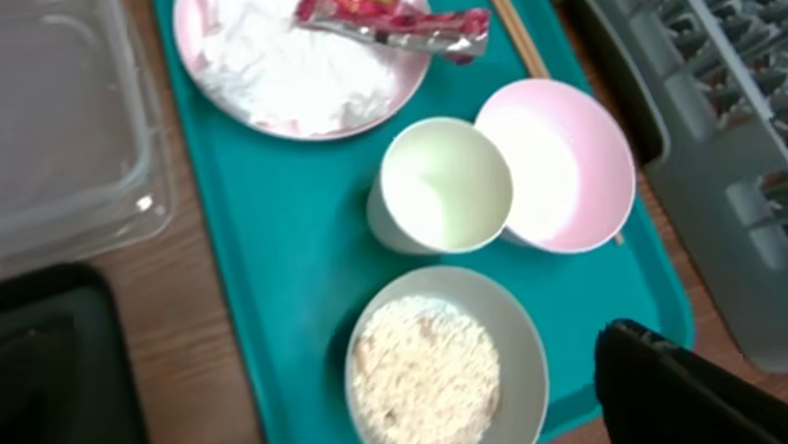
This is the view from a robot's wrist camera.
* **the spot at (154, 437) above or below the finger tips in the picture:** below
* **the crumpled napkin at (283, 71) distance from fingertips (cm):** 29.9
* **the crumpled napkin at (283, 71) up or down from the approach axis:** down
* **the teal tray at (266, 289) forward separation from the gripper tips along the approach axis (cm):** 20.0
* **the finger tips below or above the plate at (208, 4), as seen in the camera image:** below
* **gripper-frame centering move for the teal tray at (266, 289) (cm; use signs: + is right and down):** -4.8, 16.1
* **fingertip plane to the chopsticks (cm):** 37.6
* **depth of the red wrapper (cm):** 39.0
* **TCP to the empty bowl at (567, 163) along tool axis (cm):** 28.5
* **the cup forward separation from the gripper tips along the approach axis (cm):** 24.1
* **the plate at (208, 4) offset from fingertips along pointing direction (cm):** 32.4
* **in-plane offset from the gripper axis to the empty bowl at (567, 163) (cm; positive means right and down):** 16.6, 11.5
